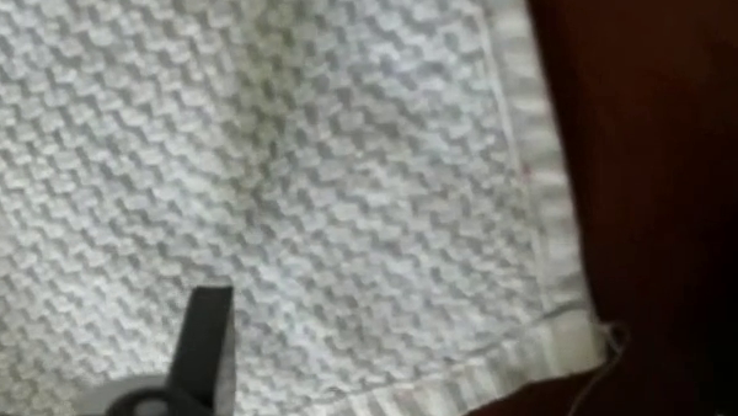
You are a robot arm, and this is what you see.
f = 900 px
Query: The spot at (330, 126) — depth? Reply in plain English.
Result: The spot at (330, 126) lies at roughly 15.6 cm from the camera.
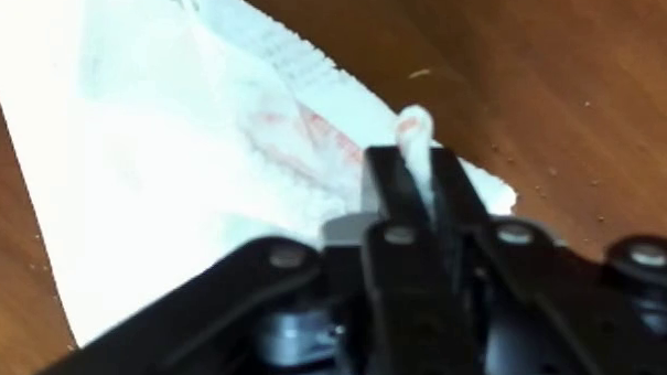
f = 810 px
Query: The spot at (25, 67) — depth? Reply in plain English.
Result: The spot at (25, 67) lies at roughly 26.1 cm from the camera.
